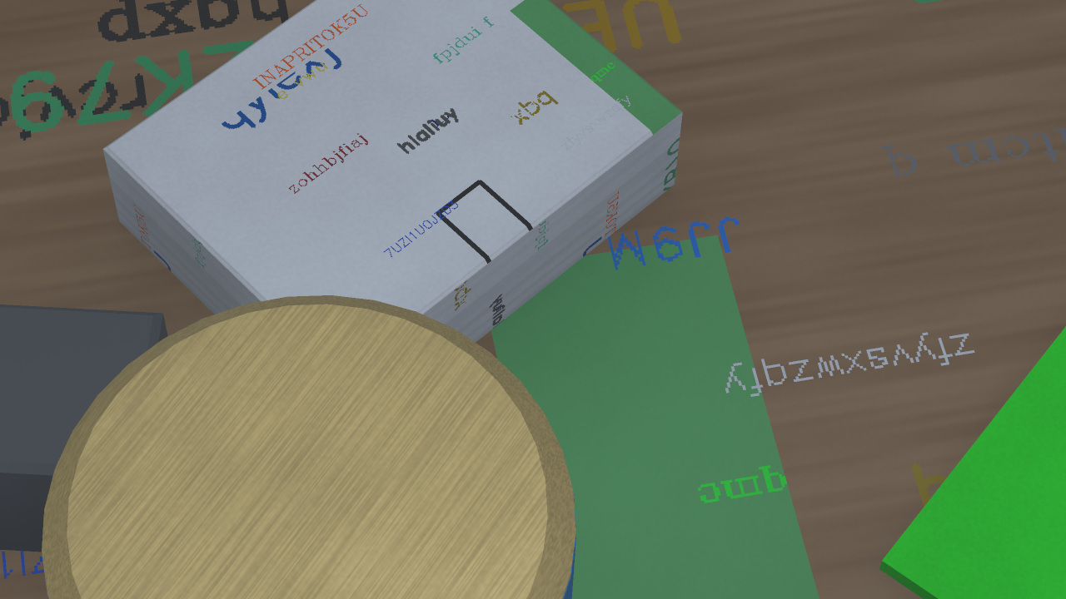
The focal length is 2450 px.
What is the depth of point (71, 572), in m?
0.332
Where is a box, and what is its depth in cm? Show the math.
Position in the image: (398, 159)
Edge pixels: (209, 309), (573, 20)
Apparent span = √((573 - 209)² + (309 - 20)²) = 465 px
True span ≈ 9.2 cm
Distance from the camera = focal length · true span / apparent span = 2450 · 9.2 / 465 = 48.5 cm
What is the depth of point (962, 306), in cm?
48.6
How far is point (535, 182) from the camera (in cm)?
46.8
